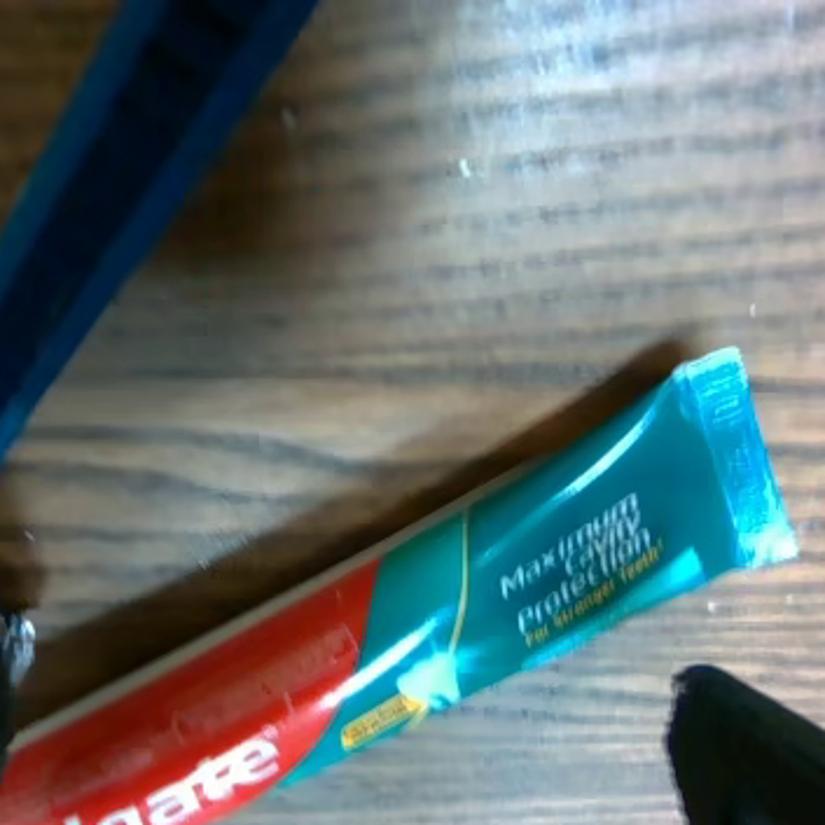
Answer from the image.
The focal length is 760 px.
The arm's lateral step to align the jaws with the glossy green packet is 3.9 cm right.
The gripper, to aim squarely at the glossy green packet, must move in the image up.
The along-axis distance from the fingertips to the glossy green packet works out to 0.8 cm.
